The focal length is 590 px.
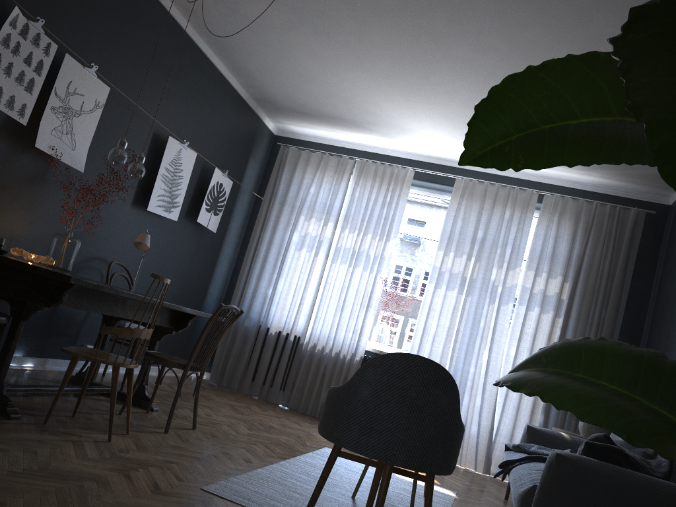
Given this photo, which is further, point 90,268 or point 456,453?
point 90,268

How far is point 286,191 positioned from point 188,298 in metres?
1.62

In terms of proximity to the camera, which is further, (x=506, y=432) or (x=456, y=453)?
(x=506, y=432)

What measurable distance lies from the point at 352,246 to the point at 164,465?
381cm

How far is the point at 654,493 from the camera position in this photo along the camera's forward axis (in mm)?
2282

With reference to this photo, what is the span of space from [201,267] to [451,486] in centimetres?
329

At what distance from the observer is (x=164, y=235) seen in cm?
535

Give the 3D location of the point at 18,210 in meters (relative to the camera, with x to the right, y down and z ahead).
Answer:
(-2.07, -0.34, 3.79)

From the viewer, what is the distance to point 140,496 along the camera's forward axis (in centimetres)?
224

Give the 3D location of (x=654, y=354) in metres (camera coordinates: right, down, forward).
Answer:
(0.28, 0.08, 0.51)

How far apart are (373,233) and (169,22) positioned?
2779mm

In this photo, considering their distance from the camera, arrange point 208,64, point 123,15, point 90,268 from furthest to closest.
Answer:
point 208,64 → point 90,268 → point 123,15

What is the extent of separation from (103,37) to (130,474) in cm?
310

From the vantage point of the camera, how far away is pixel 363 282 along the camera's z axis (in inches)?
240

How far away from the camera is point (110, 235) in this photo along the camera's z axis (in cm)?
467

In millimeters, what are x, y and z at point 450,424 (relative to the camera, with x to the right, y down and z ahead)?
(472, 677, 2457)

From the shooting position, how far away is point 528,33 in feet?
12.3

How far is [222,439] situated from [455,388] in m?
1.82

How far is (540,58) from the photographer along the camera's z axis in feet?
13.1

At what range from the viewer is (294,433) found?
4.65 m

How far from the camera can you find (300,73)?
5268mm

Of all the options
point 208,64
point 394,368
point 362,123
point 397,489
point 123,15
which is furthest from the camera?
point 362,123

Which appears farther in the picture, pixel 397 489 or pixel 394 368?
pixel 397 489
